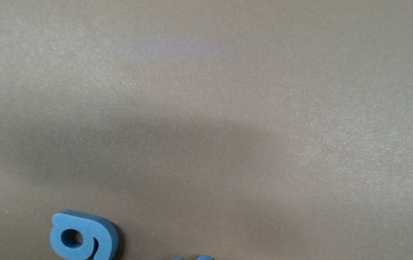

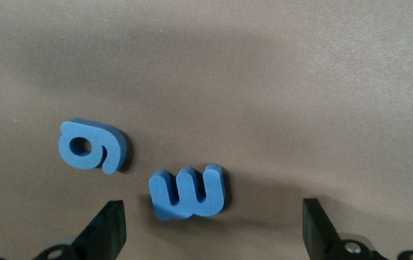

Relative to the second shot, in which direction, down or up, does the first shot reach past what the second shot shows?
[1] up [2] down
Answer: [1]
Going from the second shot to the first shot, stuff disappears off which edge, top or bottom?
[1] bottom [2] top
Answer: [1]
